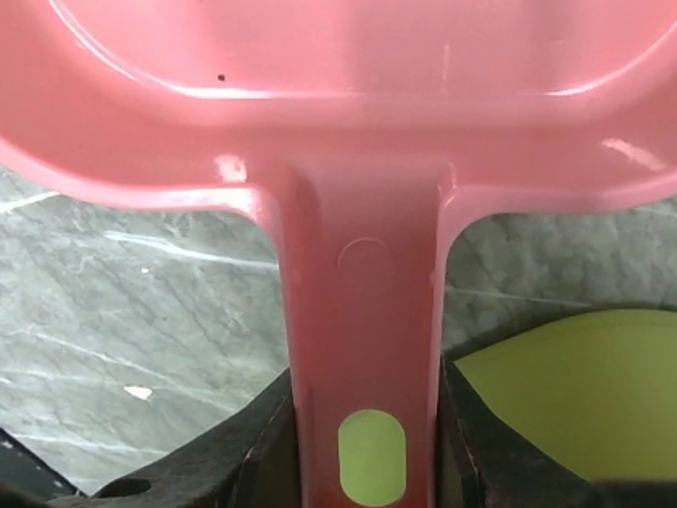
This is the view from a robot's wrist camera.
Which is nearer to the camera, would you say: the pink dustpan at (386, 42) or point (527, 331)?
the pink dustpan at (386, 42)

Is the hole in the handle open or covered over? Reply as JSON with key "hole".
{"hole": "open"}

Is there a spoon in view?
No, there is no spoon in view.

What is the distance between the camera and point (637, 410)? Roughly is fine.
5 in

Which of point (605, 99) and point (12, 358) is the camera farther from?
point (12, 358)

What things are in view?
A pink plastic dustpan-like item with a handle, a green object, a small white scrap, part of a black object in the corner and dark gripper fingers are in view over a grey veined surface.

